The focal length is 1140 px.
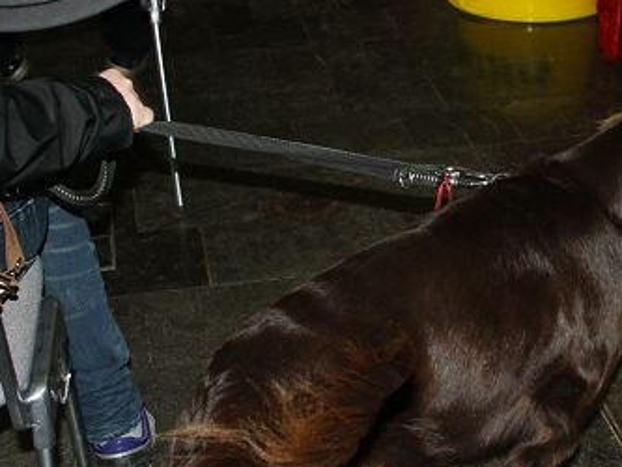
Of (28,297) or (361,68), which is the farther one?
(361,68)

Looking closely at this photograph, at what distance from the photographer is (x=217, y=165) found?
11.9 feet

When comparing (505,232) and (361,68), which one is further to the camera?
(361,68)

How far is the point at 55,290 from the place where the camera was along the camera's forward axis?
7.12ft

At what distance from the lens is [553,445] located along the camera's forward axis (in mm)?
2027

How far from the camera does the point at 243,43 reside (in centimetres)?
449

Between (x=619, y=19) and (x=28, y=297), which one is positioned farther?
(x=619, y=19)

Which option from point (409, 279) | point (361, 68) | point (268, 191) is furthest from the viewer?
point (361, 68)

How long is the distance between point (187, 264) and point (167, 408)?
617 millimetres

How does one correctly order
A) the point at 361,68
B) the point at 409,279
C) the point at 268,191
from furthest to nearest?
the point at 361,68, the point at 268,191, the point at 409,279

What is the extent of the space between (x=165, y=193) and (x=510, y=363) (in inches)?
72.6

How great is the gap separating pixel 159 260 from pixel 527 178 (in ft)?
4.62

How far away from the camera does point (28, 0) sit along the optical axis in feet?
9.85

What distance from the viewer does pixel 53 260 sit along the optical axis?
2.14m

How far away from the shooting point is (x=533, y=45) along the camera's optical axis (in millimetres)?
4341

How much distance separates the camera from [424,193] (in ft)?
11.2

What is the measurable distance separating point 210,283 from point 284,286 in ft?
0.67

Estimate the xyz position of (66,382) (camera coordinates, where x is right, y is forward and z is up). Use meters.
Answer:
(-0.38, 1.93, -0.24)

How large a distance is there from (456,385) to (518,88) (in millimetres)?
2389

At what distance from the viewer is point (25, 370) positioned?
1841mm

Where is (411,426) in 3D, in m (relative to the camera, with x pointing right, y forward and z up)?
(0.16, 1.78, -0.30)

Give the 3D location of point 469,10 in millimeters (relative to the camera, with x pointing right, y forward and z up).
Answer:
(649, 4636, 918)

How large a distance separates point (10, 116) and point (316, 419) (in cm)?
60
